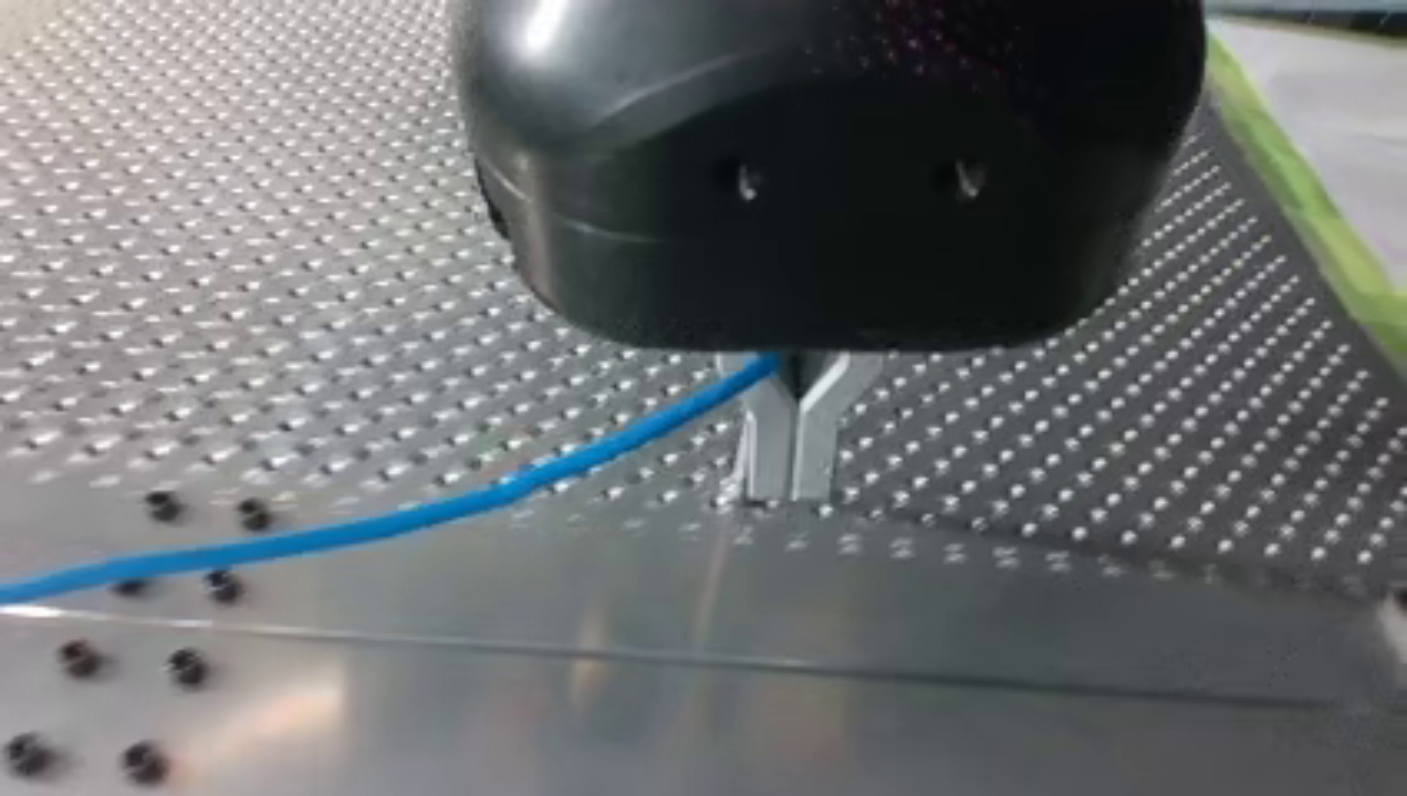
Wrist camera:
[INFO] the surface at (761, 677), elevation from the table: 0.0 centimeters.
